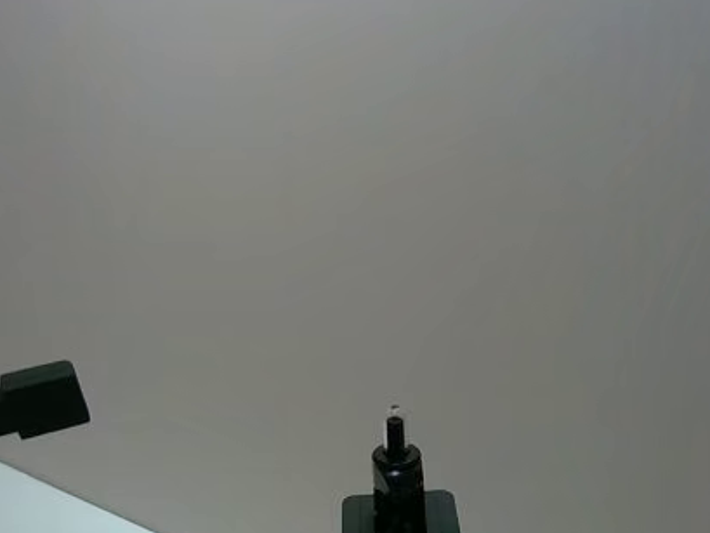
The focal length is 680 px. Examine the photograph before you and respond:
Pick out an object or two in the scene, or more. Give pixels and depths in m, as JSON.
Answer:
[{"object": "black pen", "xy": [394, 500], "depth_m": 0.149}]

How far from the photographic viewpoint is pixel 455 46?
503mm

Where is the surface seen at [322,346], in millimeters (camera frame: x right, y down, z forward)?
(-28, 70, 594)

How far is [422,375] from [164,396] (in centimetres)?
29.6

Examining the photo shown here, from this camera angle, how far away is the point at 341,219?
0.57 meters

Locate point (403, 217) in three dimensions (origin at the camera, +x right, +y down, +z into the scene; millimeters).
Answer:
(39, -38, 542)

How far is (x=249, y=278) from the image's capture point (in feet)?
2.05

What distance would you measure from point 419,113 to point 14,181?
489 millimetres

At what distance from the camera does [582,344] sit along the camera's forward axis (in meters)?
0.47

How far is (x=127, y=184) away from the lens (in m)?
0.68

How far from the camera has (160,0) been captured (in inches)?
24.54

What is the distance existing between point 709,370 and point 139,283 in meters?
0.52

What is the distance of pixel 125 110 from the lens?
0.67 m

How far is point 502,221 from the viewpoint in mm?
500

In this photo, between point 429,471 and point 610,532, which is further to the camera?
point 429,471

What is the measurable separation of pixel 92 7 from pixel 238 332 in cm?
33.5

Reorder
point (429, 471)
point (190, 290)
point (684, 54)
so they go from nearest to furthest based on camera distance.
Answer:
1. point (684, 54)
2. point (429, 471)
3. point (190, 290)

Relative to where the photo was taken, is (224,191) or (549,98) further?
(224,191)
